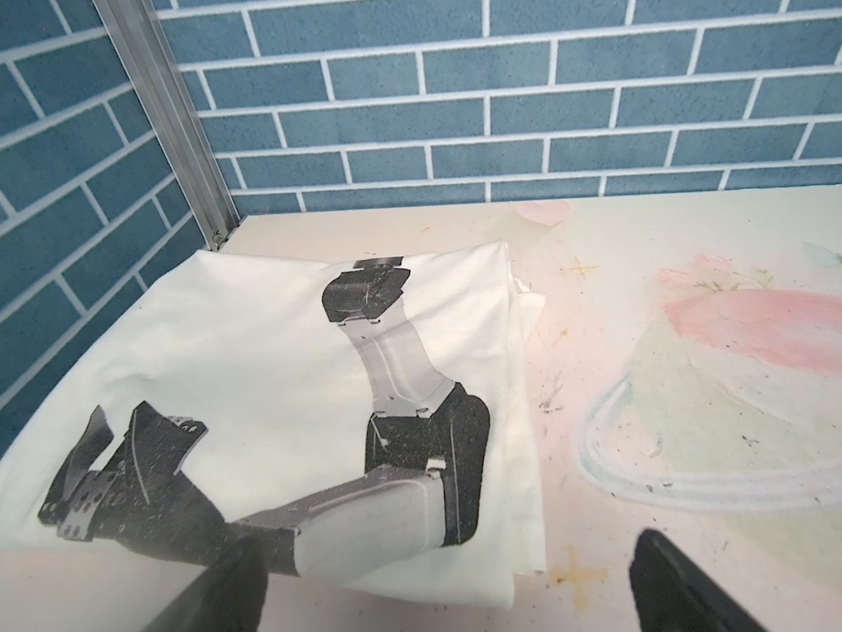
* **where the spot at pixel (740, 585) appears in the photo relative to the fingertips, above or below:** below
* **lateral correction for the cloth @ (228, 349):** left
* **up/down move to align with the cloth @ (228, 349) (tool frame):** down by 3 in
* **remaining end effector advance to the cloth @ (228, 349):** 8 in
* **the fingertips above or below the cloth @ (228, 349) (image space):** below
